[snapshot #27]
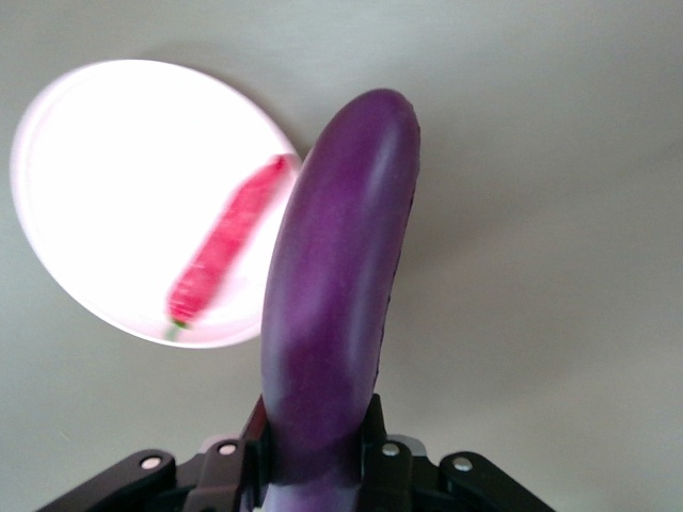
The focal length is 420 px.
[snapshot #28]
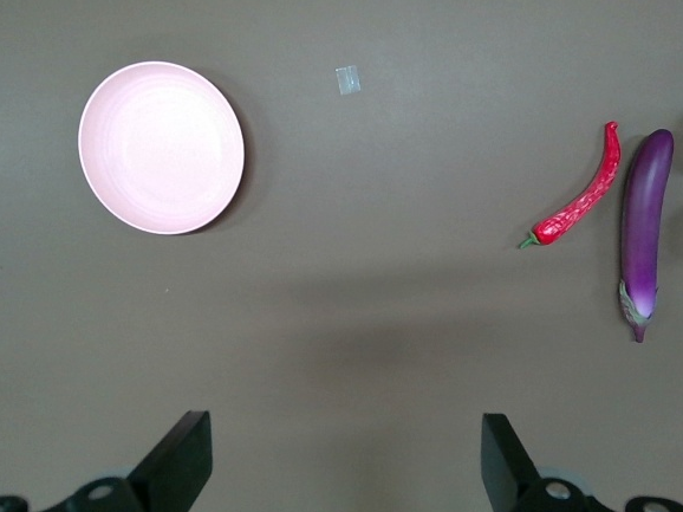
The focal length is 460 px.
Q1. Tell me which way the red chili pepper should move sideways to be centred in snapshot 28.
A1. Left.

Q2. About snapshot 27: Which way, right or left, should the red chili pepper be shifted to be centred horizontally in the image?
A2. Right.

